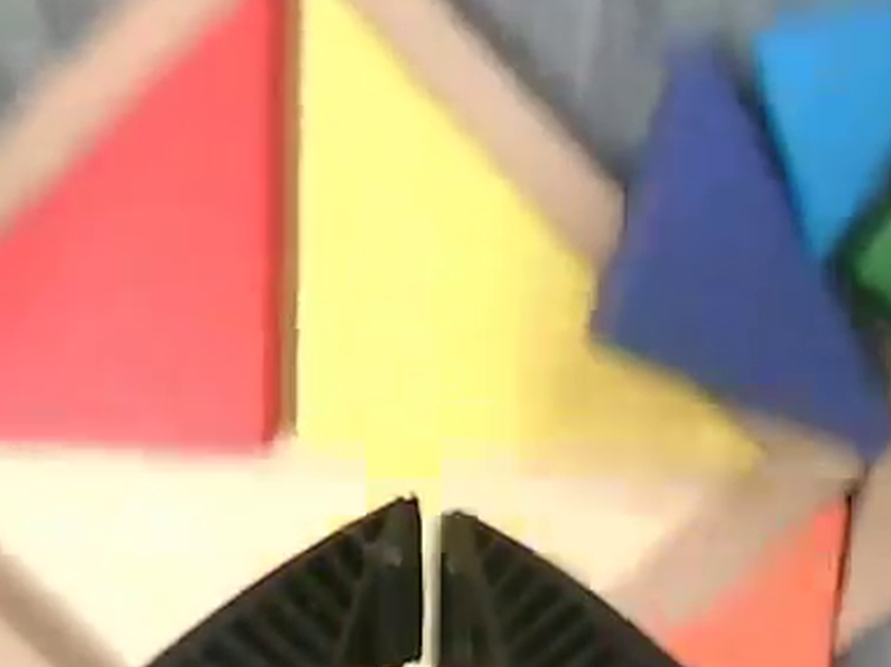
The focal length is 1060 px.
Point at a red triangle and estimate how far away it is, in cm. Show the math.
Pixel: (106, 274)
Endpoints: (40, 199), (277, 430)
Apparent span = sqrt((277 - 40)**2 + (430 - 199)**2) = 331 px
Actual span ~ 4.8 cm
Depth = focal length * actual span / apparent span = 1060 * 4.8 / 331 = 15.4 cm
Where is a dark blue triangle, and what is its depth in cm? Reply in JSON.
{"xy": [735, 274], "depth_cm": 14.7}
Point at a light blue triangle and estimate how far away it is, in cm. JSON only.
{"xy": [864, 52], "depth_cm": 14.3}
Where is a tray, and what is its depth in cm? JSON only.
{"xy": [36, 110], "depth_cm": 15.4}
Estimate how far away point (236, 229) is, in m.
0.152
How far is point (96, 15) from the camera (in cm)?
15.6
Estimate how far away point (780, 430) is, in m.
0.156
